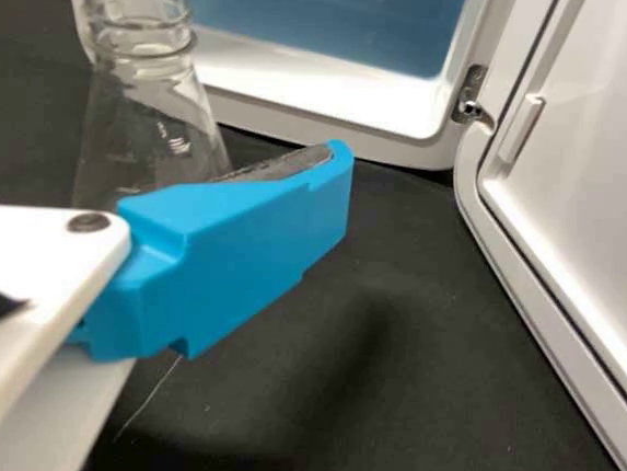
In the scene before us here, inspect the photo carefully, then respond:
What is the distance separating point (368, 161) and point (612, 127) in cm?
15.3

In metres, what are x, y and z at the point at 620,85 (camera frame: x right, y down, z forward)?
(0.112, -0.055, 0.173)

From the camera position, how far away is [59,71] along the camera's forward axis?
35.6 centimetres

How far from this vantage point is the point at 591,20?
186mm

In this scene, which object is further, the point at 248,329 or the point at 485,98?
the point at 485,98

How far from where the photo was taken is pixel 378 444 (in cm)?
17.5

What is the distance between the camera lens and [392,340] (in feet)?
0.69

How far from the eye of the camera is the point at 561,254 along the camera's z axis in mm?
199

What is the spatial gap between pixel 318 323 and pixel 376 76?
214mm

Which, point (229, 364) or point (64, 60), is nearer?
point (229, 364)

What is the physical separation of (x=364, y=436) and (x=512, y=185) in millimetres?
138

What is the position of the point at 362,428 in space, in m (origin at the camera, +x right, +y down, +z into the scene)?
(0.018, 0.072, 0.179)

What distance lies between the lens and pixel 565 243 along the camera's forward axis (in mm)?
198

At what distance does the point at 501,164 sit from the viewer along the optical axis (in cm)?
23.8

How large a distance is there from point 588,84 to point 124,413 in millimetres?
216

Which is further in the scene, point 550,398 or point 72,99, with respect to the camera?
point 72,99

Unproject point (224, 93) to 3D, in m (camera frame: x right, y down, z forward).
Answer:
(-0.057, -0.092, 0.309)

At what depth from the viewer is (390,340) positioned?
20.9 centimetres

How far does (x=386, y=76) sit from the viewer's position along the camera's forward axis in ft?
1.16

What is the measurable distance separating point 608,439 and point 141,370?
0.17 metres

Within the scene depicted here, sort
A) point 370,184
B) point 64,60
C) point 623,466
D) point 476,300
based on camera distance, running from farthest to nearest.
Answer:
point 64,60 > point 370,184 > point 476,300 > point 623,466

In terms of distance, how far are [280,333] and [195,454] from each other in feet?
0.19

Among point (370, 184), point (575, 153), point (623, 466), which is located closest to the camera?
point (623, 466)
